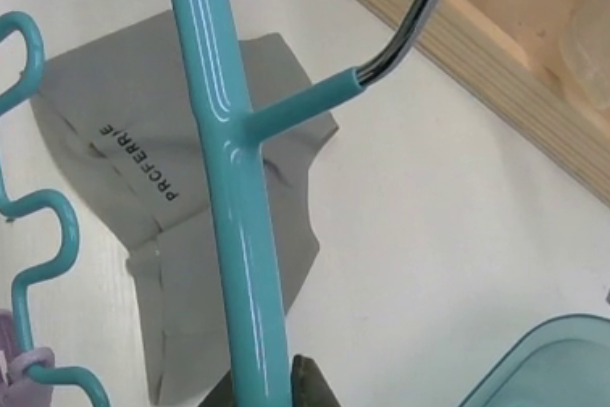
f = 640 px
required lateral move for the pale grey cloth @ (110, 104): left
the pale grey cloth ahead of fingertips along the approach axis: 27 cm
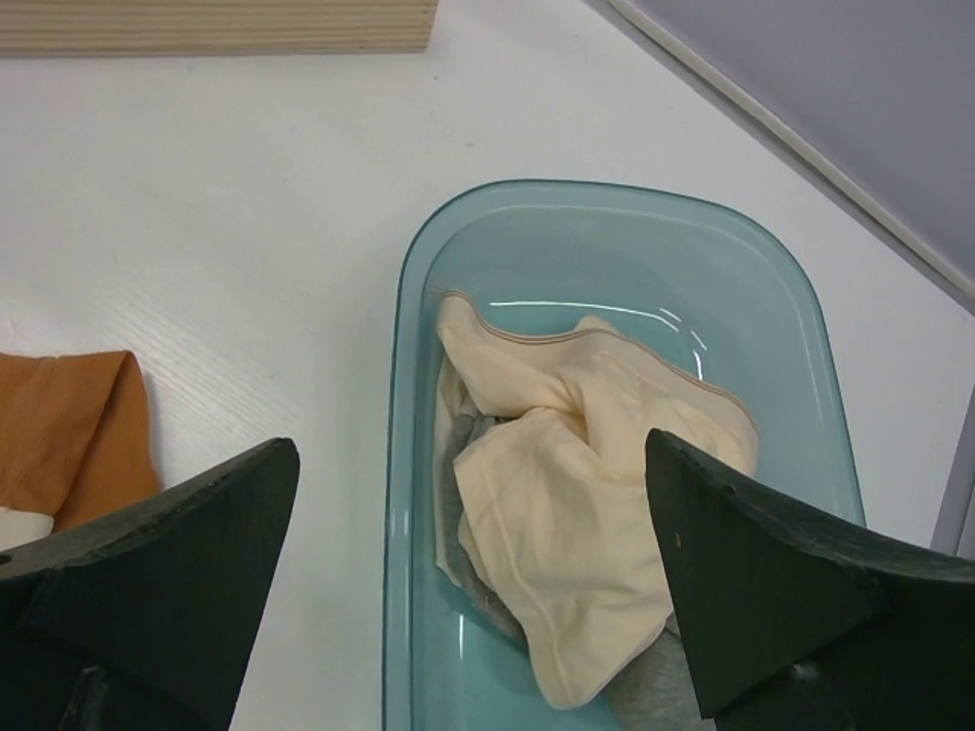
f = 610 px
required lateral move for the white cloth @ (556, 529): right
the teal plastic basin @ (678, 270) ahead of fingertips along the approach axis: 21 cm
